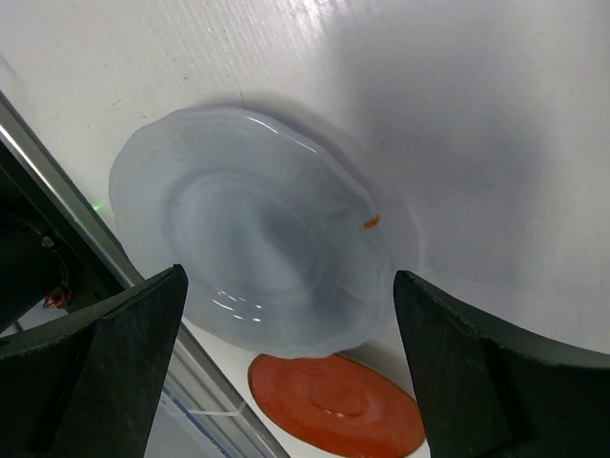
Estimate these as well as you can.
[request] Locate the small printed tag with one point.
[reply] Not in this picture.
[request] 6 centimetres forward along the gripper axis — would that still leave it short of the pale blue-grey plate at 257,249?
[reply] No.
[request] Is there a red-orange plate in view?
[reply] Yes.
